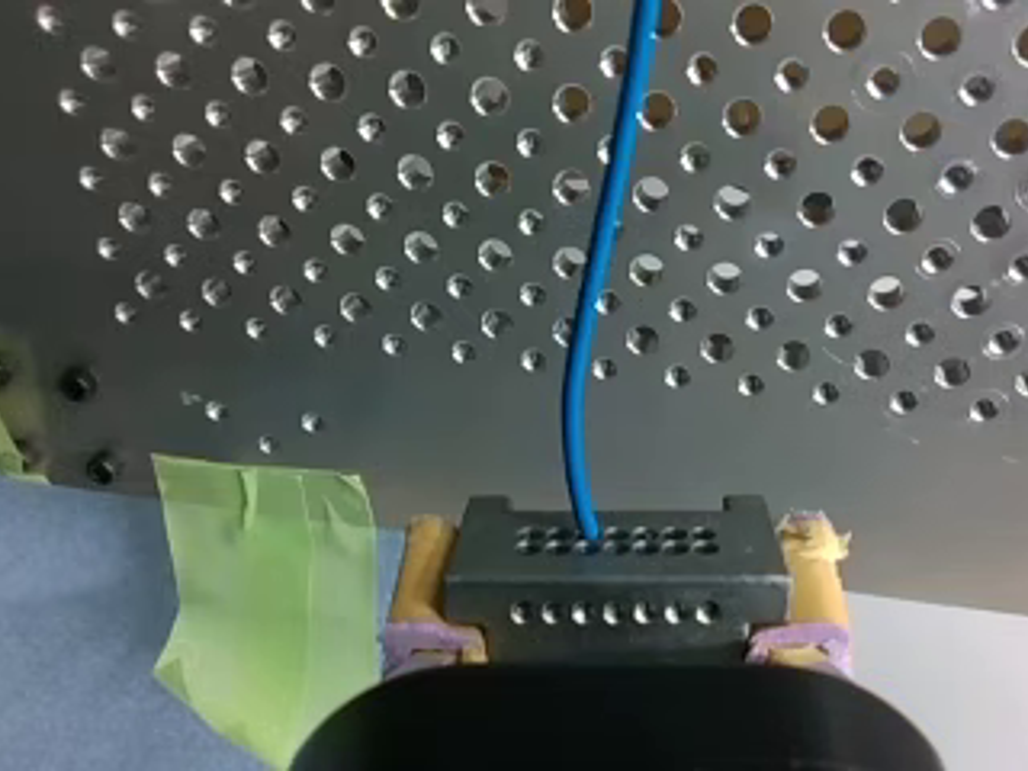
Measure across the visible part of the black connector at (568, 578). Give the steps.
Real size ~ 4.2 cm
Edge pixels: (444, 578), (785, 578)
Apparent size = 785 - 444 = 341 px
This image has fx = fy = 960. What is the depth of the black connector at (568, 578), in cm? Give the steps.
Distance = focal length * real size / apparent size = 960 * 4.2 / 341 = 11.8 cm
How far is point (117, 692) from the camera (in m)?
0.376
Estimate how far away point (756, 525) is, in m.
0.130
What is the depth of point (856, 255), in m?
0.239
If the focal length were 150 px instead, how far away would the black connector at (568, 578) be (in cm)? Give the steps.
Distance = focal length * real size / apparent size = 150 * 4.2 / 341 = 1.8 cm
